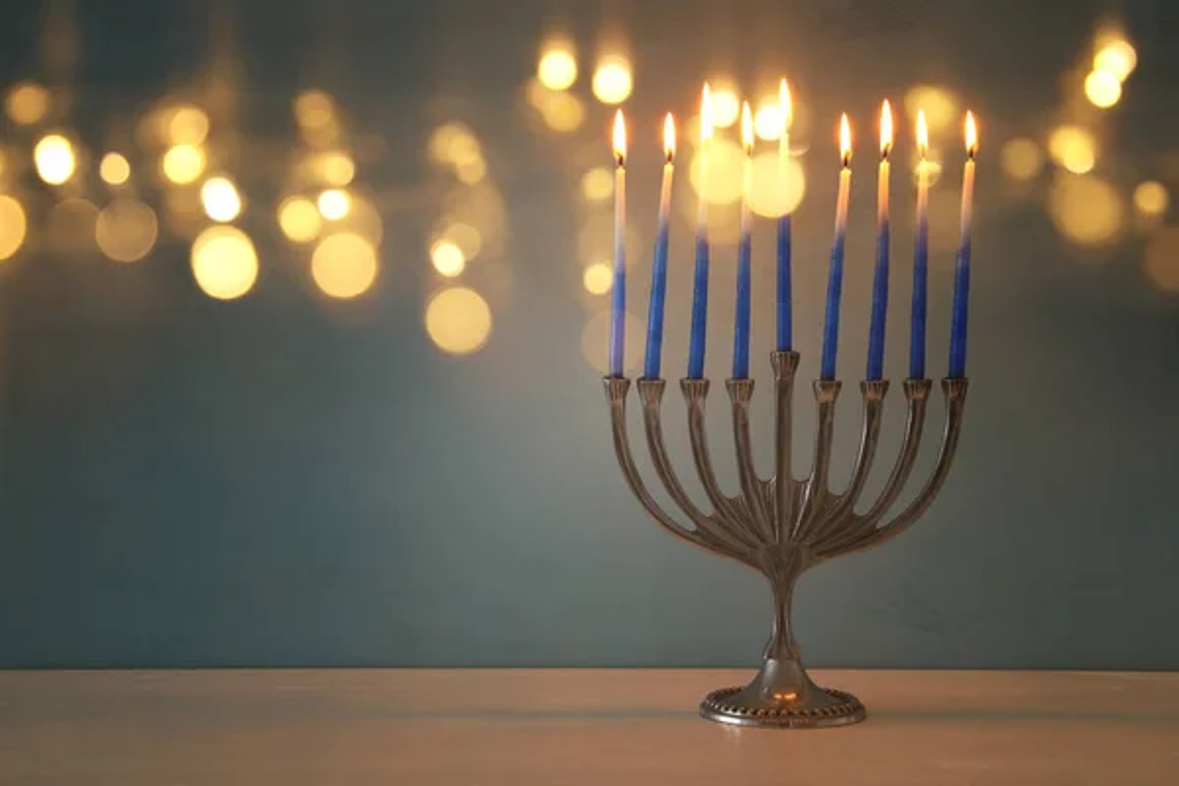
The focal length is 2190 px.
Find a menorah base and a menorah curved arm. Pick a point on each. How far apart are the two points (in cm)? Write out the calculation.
Menorah base: pixel (783, 702), depth ≈ 94.0 cm
Menorah curved arm: pixel (633, 472), depth ≈ 96.9 cm
Difference in the image plane ≈ 11.7 cm
Depth difference = 96.9 − 94.0 = 2.9 cm
Straight-line distance = √(difference in the image plane² + depth difference²) = √(11.7² + 2.9²) = 12.1 cm
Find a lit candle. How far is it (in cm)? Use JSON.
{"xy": [700, 246], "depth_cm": 94.7}
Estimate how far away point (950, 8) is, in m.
1.095
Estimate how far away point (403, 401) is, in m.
1.094
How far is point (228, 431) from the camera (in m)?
1.097
